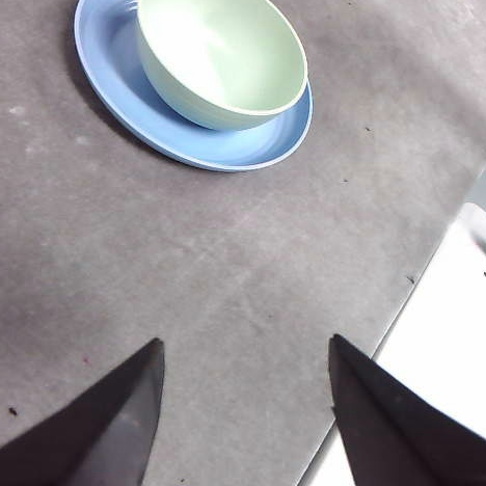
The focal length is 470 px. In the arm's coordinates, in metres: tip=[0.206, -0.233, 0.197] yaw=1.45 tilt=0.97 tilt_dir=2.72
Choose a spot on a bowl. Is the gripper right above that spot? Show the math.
Bowl: at (223, 57)
Where the gripper would land: (126, 444)
Error right in the image ≈ 0.039 m
Error up in the image ≈ 0.317 m
Image right, in the arm's axes = (cos(yaw), sin(yaw)) = (cos(1.45), sin(1.45)) = (0.121, 0.993)
Image up, in the arm's axes = (-sin(yaw), cos(yaw)) = (-0.993, 0.121)
Move = error right · image right + error up · image up = 0.039 · (0.121, 0.993) + 0.317 · (-0.993, 0.121) = (-0.310, 0.077) m
Target = tip + move = (0.206, -0.233) + (-0.310, 0.077) = (-0.104, -0.156) m
Length of the move = √((-0.310)² + 0.077²) = 0.319 m
Lined up (within 0.02 m)? 0.319 ≥ 0.02, so no
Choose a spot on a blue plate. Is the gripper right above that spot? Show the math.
Blue plate: at (106, 18)
Where the gripper would land: (126, 444)
Error right in the image ≈ -0.061 m
Error up in the image ≈ 0.298 m
Image right, in the arm's axes = (cos(yaw), sin(yaw)) = (cos(1.45), sin(1.45)) = (0.121, 0.993)
Image up, in the arm's axes = (-sin(yaw), cos(yaw)) = (-0.993, 0.121)
Move = error right · image right + error up · image up = -0.061 · (0.121, 0.993) + 0.298 · (-0.993, 0.121) = (-0.303, -0.025) m
Target = tip + move = (0.206, -0.233) + (-0.303, -0.025) = (-0.097, -0.258) m
Length of the move = √((-0.303)² + (-0.025)²) = 0.304 m
Lined up (within 0.02 m)? 0.304 ≥ 0.02, so no
